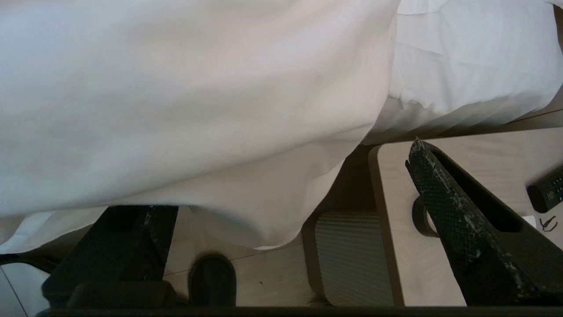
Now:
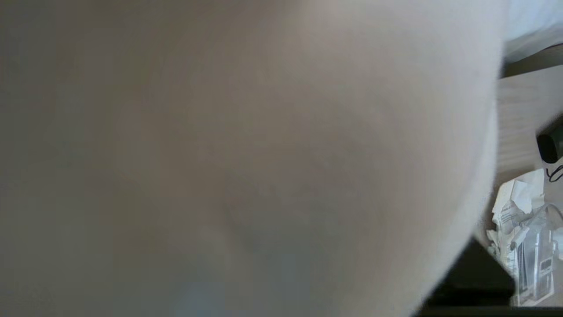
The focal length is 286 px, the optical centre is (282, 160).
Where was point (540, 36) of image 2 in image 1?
[512, 100]
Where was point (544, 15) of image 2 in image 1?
[509, 84]
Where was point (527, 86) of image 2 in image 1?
[512, 142]
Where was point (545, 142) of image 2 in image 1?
[534, 193]
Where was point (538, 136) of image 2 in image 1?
[527, 187]
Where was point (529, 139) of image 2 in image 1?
[518, 189]
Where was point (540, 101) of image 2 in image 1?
[527, 157]
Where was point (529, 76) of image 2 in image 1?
[514, 135]
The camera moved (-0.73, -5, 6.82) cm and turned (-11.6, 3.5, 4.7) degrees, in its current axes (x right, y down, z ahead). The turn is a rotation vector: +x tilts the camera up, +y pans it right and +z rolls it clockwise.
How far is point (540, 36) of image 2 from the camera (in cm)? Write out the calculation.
In image 1: (512, 100)
Lens distortion: small
Without the rotation = (512, 100) rotated by (11.6, -3.5, -4.7) degrees = (491, 21)
Shift in x = 491 - 540 = -49 px
Pixels from centre = 491 - 282 = 209 px
Depth = (focal length * move right - pixels from centre * move ahead) / shift = (286 * (-0.73) - 209 * 6.82) / (-49) = (-208.78 - 1425.38) / (-49) = -1634.16 / (-49) = 33.4 cm
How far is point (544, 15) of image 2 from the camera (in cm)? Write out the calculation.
In image 1: (509, 84)
Lens distortion: small
Without the rotation = (509, 84) rotated by (11.6, -3.5, -4.7) degrees = (490, 4)
Shift in x = 490 - 544 = -54 px
Pixels from centre = 490 - 282 = 208 px
Depth = (focal length * move right - pixels from centre * move ahead) / shift = (286 * (-0.73) - 208 * 6.82) / (-54) = (-208.78 - 1418.56) / (-54) = -1627.34 / (-54) = 30.1 cm
